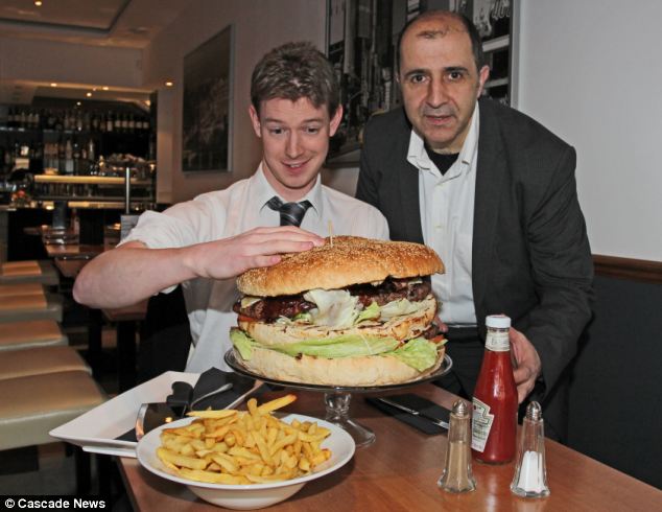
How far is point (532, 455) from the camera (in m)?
1.21
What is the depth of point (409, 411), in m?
1.61
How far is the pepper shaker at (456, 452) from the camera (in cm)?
122.5
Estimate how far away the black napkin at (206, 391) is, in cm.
156.9
